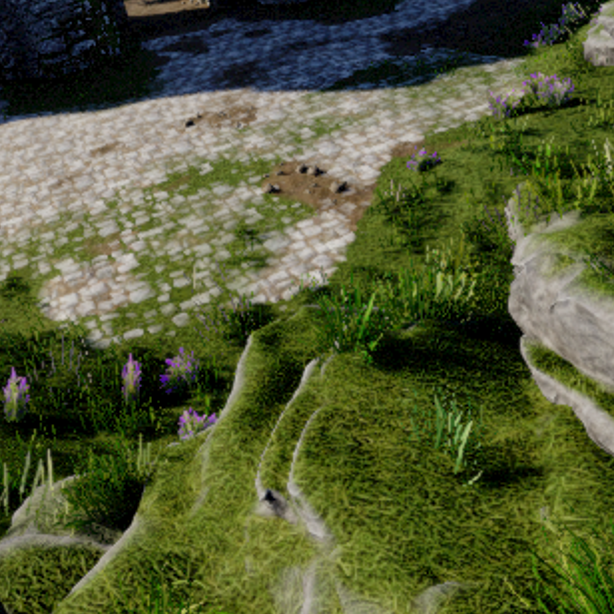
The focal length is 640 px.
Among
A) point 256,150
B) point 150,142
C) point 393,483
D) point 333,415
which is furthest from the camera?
point 150,142

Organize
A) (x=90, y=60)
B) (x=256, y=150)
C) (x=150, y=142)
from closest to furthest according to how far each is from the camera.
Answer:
1. (x=256, y=150)
2. (x=150, y=142)
3. (x=90, y=60)

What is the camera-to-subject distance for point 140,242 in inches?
510

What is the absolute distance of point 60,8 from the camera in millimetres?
22992

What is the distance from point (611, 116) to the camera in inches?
534

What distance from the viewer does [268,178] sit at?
14457 mm

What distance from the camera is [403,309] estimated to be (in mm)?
6992

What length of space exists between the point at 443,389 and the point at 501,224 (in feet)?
18.6

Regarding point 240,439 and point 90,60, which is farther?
point 90,60

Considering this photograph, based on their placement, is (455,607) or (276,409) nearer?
(455,607)

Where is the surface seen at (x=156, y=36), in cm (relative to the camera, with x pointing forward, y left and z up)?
(2682, 672, 1203)

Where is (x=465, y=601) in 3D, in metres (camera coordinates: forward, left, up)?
(4.12, -0.89, -1.72)

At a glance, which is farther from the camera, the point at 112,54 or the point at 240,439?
the point at 112,54

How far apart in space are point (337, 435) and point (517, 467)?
1.33m

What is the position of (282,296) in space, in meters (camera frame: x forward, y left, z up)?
(11.15, 0.50, 0.23)

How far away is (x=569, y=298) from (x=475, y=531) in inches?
78.6

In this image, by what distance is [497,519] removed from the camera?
478cm

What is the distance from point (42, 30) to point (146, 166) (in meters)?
12.1

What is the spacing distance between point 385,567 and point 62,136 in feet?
56.6

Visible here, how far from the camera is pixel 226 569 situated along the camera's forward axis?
4.92m

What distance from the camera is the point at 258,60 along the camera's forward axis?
21586 mm

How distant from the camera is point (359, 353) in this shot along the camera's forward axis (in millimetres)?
6327

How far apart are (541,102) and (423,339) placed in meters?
10.5
